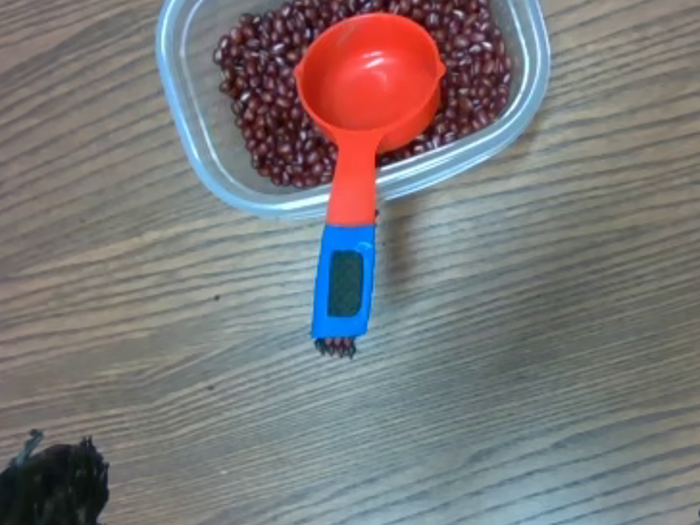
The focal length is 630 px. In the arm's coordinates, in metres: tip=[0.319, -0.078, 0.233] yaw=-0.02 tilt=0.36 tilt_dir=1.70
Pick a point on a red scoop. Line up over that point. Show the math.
Red scoop: at (370, 81)
Where the gripper would land: (439, 283)
Error right in the picture ≈ -0.033 m
Error up in the picture ≈ 0.099 m
Picture right, in the arm's axes = (cos(yaw), sin(yaw)) = (cos(-0.02), sin(-0.02)) = (1.000, -0.020)
Picture up, in the arm's axes = (-sin(yaw), cos(yaw)) = (0.020, 1.000)
Move = error right × picture right + error up × picture up = -0.033 × (1.000, -0.020) + 0.099 × (0.020, 1.000) = (-0.031, 0.100) m
New position = tip + move = (0.319, -0.078) + (-0.031, 0.100) = (0.288, 0.022) m
Distance to move = √((-0.031)² + 0.100²) = 0.105 m
Lined up already (within 0.02 m)? 0.105 ≥ 0.02, so no
